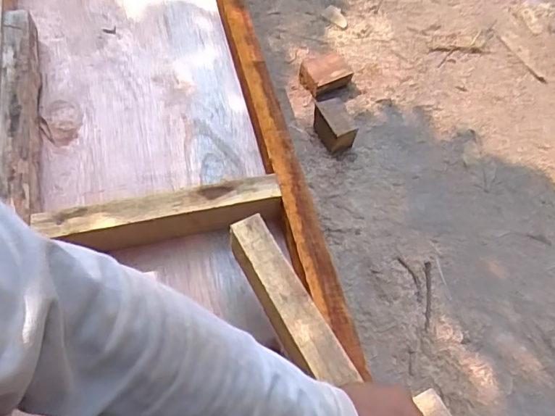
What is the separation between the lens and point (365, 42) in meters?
0.90

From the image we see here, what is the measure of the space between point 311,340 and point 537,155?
0.54 meters

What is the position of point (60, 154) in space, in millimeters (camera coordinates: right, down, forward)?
(-306, -76, 693)

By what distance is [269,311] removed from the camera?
0.50 m

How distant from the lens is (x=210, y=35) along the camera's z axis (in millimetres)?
816

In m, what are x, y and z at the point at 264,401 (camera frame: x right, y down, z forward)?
(-0.008, 0.126, 0.318)

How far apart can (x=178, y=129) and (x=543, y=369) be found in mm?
591

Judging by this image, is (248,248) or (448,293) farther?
(448,293)

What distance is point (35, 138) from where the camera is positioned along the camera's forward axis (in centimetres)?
65.9

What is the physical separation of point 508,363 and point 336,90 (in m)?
0.49

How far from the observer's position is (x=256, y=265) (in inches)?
19.64

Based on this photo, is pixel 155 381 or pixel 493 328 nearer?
pixel 155 381

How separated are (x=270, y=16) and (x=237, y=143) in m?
0.34

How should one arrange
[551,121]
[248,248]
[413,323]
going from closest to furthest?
[248,248] < [413,323] < [551,121]

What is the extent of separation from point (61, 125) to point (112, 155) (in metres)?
0.10

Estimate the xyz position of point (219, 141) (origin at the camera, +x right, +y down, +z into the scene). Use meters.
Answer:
(-0.084, -0.097, 0.716)

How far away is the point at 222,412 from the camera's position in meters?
0.30

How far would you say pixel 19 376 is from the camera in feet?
0.66

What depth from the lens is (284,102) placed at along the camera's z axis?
83.5cm

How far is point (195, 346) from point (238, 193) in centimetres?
33.4

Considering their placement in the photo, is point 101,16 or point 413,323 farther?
point 101,16

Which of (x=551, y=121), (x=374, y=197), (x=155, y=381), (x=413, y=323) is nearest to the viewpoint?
(x=155, y=381)

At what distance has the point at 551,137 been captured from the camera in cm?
80.1
